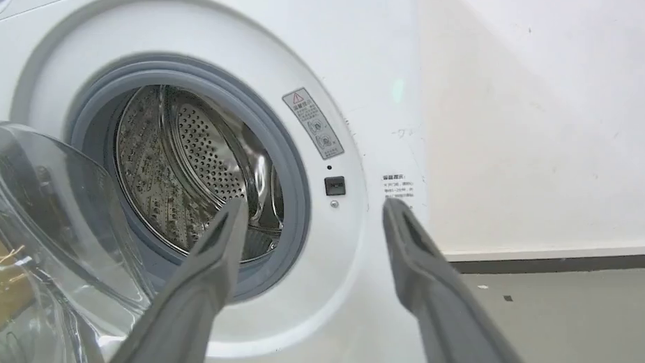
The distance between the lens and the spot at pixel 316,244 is 41.7 cm.
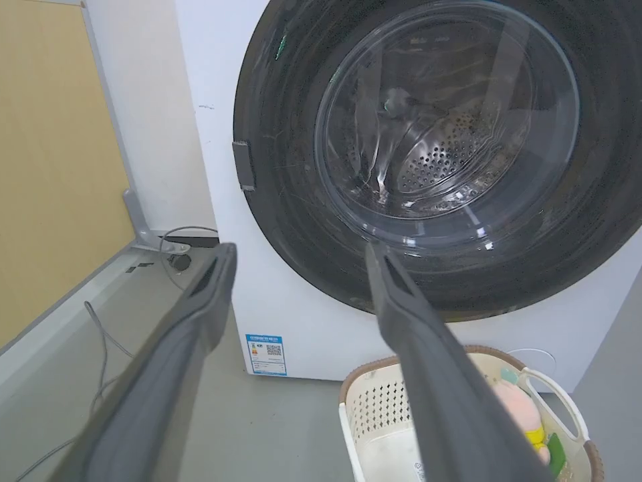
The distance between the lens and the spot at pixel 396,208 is 48.3 cm.
